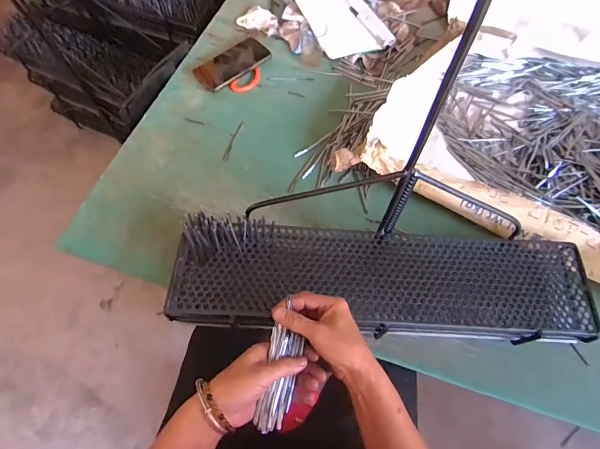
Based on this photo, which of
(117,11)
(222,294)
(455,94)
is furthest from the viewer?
(117,11)

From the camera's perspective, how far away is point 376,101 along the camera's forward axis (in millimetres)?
807

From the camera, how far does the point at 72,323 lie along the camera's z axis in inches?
49.02

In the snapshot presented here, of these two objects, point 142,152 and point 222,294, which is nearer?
point 222,294

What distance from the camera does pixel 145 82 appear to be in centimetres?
80.5

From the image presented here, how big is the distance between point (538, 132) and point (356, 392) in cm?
66.3

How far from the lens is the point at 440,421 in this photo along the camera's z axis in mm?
1150

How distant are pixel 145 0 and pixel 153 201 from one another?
78.8cm

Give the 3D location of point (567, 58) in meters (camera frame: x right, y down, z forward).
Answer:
(0.619, -0.385, 0.836)

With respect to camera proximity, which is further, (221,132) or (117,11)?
(117,11)

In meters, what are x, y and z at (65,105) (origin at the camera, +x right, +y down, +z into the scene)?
(-0.892, -0.455, 1.500)

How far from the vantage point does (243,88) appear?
32.04 inches

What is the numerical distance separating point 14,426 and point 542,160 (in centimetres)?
151.6

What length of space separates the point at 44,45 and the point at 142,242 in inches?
40.12

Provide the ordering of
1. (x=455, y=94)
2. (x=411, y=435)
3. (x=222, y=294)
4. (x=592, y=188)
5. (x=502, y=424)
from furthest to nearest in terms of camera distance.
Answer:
(x=502, y=424) → (x=455, y=94) → (x=592, y=188) → (x=222, y=294) → (x=411, y=435)

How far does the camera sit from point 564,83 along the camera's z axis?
0.818 m

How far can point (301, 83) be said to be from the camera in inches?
32.69

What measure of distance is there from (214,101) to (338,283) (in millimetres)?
490

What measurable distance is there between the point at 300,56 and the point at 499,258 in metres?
0.612

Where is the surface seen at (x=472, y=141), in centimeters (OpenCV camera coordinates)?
(35.3, -16.9, 74.8)

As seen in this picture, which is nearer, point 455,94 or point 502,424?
point 455,94

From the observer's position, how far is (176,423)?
398mm

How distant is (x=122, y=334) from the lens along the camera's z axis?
1.244 metres
